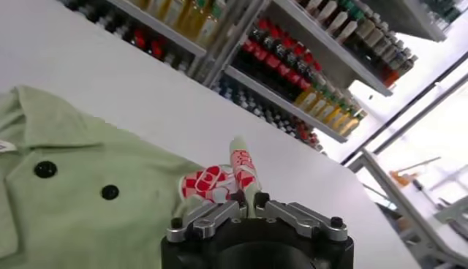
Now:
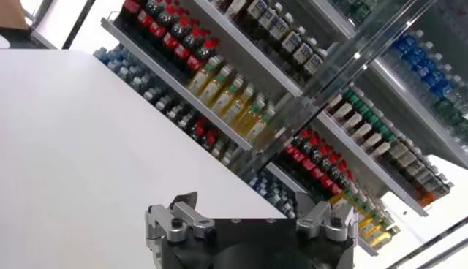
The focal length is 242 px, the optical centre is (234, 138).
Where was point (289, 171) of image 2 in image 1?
[254, 73]
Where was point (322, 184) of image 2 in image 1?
[290, 81]
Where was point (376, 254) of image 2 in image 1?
[346, 140]
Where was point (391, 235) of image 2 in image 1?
[359, 120]
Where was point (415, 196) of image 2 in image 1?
[381, 76]
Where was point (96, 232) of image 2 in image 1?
out of view
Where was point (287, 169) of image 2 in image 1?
[251, 72]
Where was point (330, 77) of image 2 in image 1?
out of view
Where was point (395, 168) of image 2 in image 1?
[362, 50]
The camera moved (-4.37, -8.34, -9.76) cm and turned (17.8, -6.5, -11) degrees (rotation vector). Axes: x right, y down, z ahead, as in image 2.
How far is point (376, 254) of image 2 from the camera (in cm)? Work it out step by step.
Match in image 1: (346, 140)
Lens distortion: small
Without the rotation = (346, 140) rotated by (-17.8, 6.5, 11) degrees = (380, 248)
Disparity in y = 248 - 254 = -6 px, too small to triangulate
Depth ≈ 136.9 cm
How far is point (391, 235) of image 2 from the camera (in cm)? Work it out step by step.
Match in image 1: (359, 120)
Lens distortion: small
Without the rotation = (359, 120) rotated by (-17.8, 6.5, 11) degrees = (396, 228)
Disparity in y = 228 - 235 = -7 px, too small to triangulate
Depth ≈ 133.9 cm
